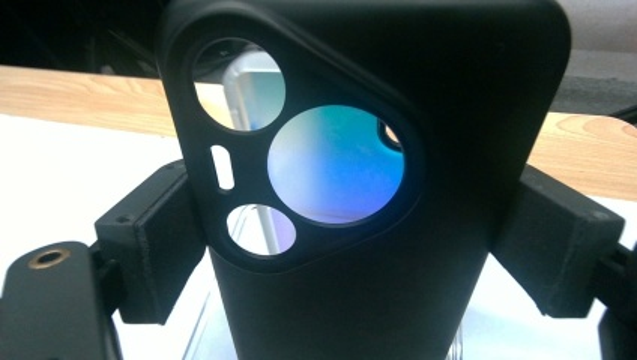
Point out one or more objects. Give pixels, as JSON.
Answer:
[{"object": "matte black phone case", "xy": [361, 150]}]

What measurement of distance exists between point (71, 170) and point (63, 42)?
1301 mm

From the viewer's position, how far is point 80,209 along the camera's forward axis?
0.881 feet

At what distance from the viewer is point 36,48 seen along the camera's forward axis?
121.1 centimetres

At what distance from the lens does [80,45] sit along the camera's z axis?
4.146 feet

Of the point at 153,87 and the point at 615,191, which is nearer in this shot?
the point at 615,191

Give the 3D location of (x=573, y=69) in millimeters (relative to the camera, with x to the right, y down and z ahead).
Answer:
(939, -405, 1192)

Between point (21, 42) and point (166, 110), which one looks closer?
point (166, 110)

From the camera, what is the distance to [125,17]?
126.5 cm

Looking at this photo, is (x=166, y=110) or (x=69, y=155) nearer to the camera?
(x=69, y=155)

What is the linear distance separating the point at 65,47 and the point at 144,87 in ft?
3.958

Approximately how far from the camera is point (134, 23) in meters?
1.287

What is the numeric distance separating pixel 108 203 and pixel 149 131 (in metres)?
0.106

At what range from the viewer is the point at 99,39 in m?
1.278

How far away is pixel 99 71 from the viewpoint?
1343 millimetres

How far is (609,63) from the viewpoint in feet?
3.884

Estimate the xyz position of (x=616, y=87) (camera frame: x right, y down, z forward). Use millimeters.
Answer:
(1030, -318, 1119)

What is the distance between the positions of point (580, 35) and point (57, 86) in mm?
1691
